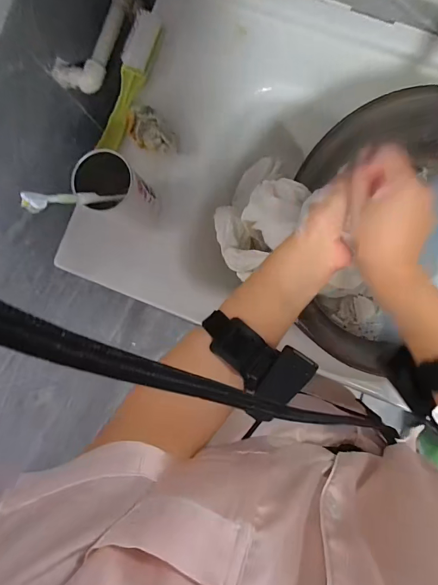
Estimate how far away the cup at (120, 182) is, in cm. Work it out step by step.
Edge pixels: (70, 183), (160, 206)
Real size ≈ 12.5 cm
Size in the image = √((160 - 70)² + (206 - 183)²) = 93 px
Focal length ≈ 360 px
Distance from the camera = focal length × real size / size in the image = 360 × 12.5 / 93 = 48.4 cm
